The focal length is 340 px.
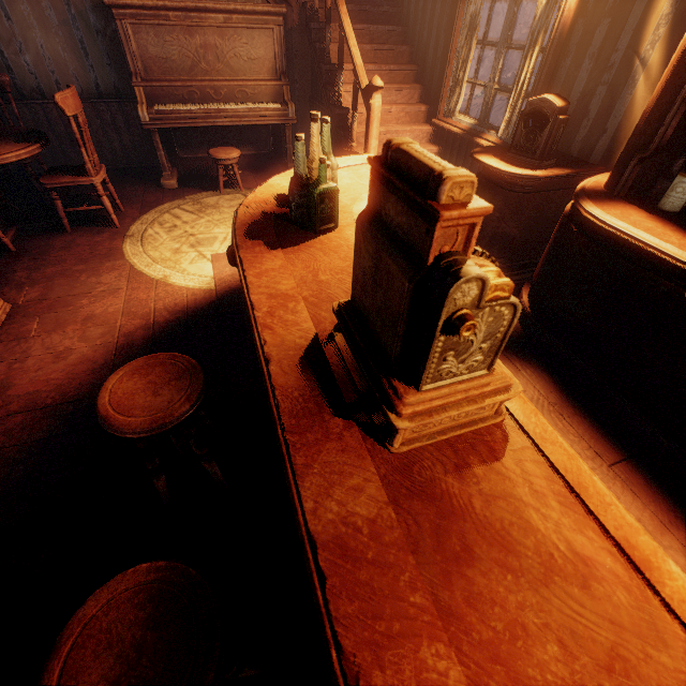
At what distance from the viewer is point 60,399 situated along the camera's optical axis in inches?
84.1

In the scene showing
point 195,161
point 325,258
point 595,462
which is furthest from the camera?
point 195,161

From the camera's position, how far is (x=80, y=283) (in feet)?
9.91

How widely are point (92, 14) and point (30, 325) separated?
4.17 metres

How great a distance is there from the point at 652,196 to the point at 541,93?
163 centimetres

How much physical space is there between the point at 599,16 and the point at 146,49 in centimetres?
464

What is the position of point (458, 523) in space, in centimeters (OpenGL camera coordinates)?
(26, -41, -77)

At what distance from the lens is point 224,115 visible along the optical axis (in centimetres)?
441

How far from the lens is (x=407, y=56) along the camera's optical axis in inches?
189

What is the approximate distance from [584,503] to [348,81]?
538cm

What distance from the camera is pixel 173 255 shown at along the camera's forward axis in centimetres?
338

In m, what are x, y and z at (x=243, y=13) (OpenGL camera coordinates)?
(-1.21, 4.01, -4.17)

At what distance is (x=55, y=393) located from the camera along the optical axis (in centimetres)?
216

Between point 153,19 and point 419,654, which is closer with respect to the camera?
point 419,654

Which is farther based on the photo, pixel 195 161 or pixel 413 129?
pixel 195 161

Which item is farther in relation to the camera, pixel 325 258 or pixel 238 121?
pixel 238 121

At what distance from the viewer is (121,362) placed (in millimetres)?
2371

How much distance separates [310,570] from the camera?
0.69 m

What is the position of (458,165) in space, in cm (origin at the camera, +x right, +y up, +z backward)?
(145, 223, -432)

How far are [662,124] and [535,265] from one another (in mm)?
1348

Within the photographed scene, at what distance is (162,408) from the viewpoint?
1286 millimetres

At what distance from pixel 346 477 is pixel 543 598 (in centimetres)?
45

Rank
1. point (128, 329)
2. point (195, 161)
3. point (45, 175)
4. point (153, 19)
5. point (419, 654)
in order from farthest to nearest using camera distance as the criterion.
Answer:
point (195, 161), point (153, 19), point (45, 175), point (128, 329), point (419, 654)
